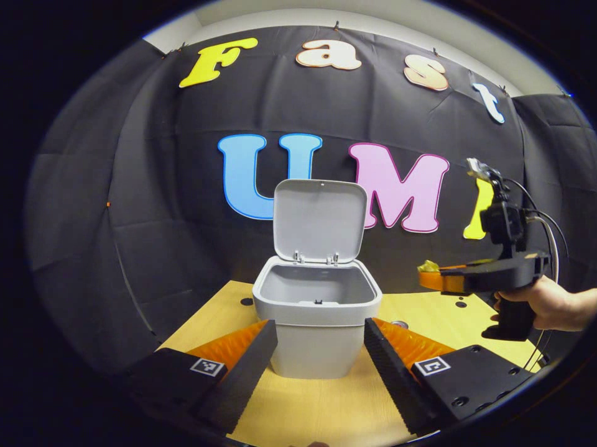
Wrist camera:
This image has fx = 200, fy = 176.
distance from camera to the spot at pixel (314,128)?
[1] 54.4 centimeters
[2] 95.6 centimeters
[1] 54.4 centimeters
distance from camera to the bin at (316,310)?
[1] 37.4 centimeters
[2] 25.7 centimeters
[2] 25.7 centimeters
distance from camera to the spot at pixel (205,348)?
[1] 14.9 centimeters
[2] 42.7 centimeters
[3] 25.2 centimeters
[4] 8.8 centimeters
[4] 8.8 centimeters
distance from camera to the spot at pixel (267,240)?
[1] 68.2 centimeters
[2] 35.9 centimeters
[1] 68.2 centimeters
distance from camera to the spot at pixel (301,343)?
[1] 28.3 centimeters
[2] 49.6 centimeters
[1] 28.3 centimeters
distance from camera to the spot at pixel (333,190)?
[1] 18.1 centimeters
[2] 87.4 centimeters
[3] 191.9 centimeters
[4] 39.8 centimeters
[4] 39.8 centimeters
